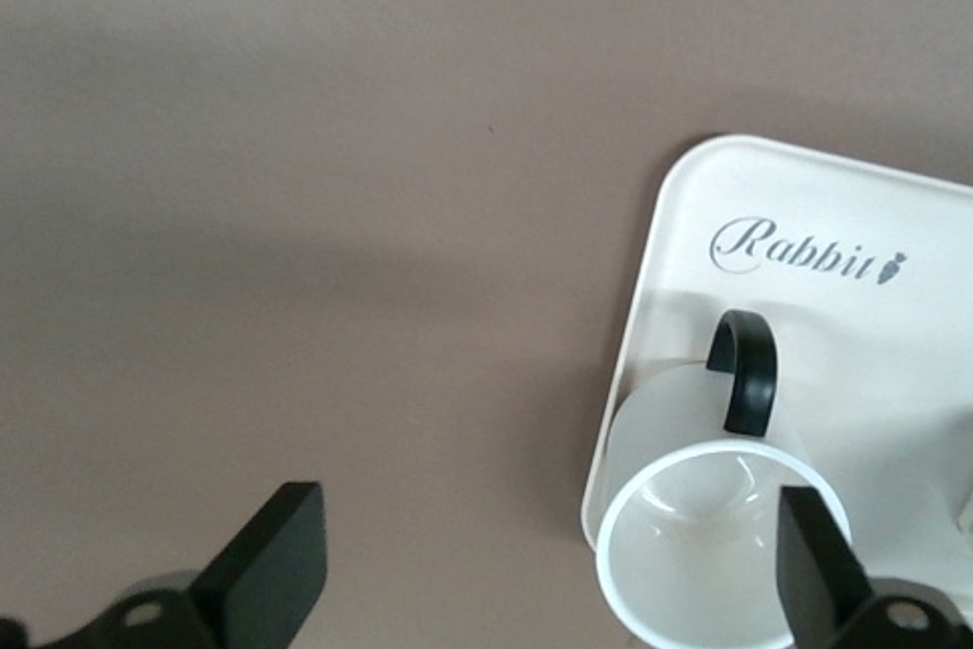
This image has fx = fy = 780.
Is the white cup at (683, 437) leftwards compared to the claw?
no

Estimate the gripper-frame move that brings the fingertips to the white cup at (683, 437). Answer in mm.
42 mm to the right, 24 mm down, 124 mm forward.

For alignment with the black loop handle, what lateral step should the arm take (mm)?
64 mm to the right.

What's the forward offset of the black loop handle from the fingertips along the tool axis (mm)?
Roughly 129 mm.

